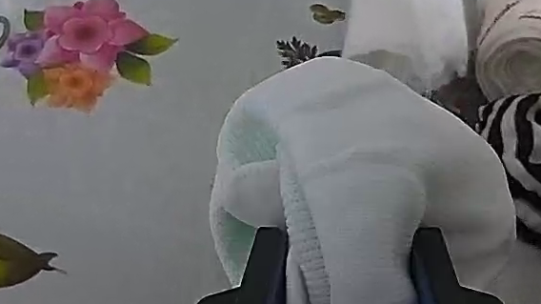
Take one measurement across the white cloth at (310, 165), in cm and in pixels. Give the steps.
Physical span ≈ 5.0 cm
Edge pixels: (247, 92), (412, 284)
Span in pixels = √((412 - 247)² + (284 - 92)²) = 253 px
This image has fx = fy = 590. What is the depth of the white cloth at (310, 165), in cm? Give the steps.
Distance = focal length · physical span / span in pixels = 590 · 5.0 / 253 = 11.7 cm
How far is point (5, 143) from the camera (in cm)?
15.6
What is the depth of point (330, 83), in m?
0.119
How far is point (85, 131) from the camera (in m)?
0.167
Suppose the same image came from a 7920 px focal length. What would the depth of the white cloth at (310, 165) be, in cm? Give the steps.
Distance = focal length · physical span / span in pixels = 7920 · 5.0 / 253 = 156.5 cm
